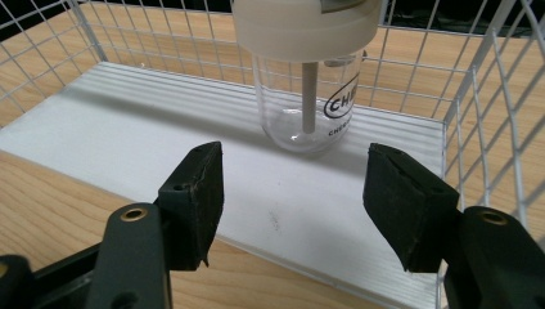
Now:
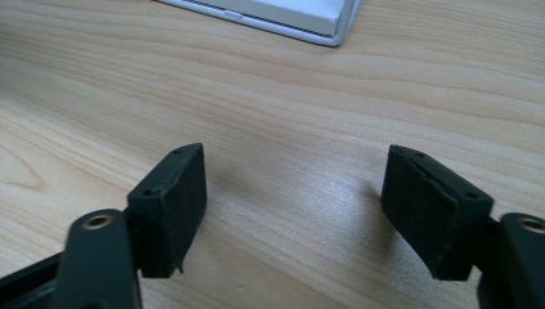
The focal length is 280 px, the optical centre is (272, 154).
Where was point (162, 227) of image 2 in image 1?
on the gripper
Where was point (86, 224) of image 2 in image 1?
on the gripper
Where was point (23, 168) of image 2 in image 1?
out of view
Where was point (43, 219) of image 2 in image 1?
out of view
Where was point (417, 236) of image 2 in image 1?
on the gripper
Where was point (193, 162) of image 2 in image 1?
on the gripper
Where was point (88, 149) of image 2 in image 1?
out of view
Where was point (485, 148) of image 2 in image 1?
out of view
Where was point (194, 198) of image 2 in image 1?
on the gripper
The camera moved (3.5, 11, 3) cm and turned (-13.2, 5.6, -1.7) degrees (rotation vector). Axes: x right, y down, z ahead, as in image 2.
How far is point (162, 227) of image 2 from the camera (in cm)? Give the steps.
Same point in image 1: it moves with the camera, so can't triangulate
Estimated depth ≈ 6.5 cm
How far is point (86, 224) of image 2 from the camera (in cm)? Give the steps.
Same point in image 1: it moves with the camera, so can't triangulate
Estimated depth ≈ 6.2 cm
